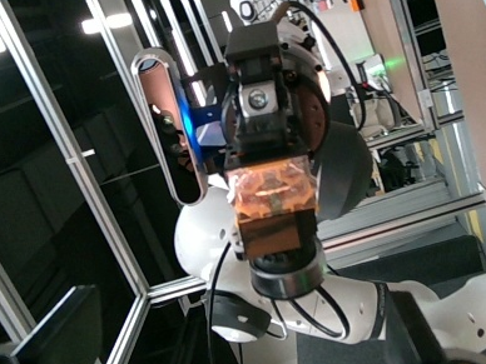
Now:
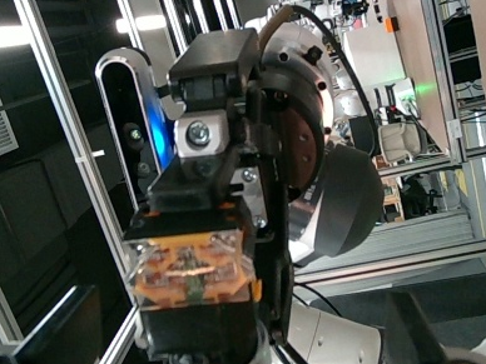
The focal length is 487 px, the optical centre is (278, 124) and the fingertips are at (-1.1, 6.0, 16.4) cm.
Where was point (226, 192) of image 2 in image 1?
[288, 135]
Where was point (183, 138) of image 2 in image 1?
[247, 102]
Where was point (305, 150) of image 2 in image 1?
[315, 118]
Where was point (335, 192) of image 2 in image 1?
[331, 162]
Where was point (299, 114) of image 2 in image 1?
[309, 89]
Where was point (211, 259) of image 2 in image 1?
[288, 179]
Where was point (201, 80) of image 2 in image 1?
[251, 60]
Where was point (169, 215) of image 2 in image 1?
[253, 153]
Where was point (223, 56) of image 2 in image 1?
[265, 42]
